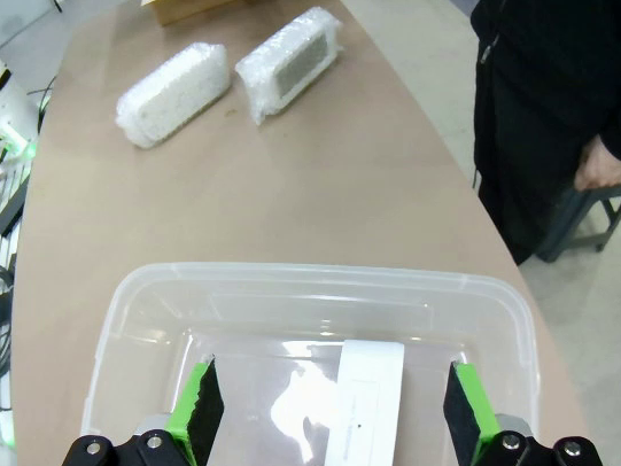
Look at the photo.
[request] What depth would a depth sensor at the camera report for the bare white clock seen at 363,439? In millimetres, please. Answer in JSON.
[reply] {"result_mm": 265}
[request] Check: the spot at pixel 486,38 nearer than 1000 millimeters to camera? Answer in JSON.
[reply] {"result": true}
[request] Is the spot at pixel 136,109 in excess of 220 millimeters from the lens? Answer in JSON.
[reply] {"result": true}
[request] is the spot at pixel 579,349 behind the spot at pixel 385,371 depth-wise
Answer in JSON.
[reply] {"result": true}
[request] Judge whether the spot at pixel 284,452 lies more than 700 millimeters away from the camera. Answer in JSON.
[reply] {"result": false}
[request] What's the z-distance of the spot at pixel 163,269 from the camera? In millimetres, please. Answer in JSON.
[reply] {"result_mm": 326}
